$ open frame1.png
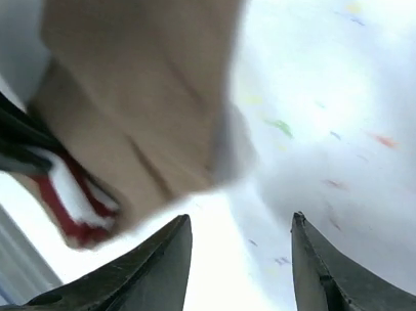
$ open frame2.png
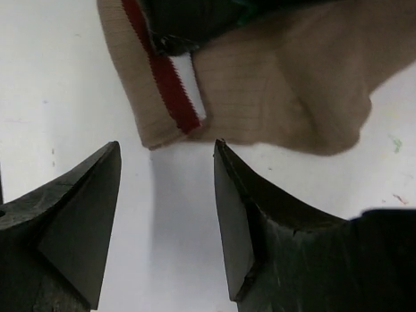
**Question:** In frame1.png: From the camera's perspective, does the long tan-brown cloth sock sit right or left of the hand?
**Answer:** left

